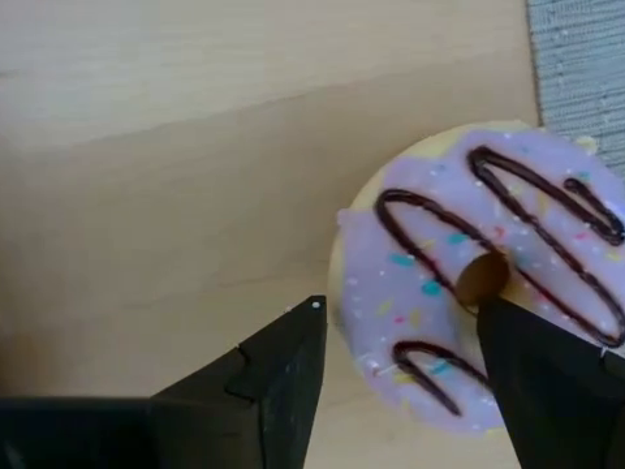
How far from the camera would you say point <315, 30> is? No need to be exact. approx. 0.11 meters
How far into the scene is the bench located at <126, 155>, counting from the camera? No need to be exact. approx. 0.12 meters
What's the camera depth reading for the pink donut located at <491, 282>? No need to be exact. approx. 0.10 meters
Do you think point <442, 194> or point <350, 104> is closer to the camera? point <442, 194>
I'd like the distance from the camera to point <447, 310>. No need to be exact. approx. 0.10 meters
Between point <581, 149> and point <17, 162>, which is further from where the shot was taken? point <17, 162>
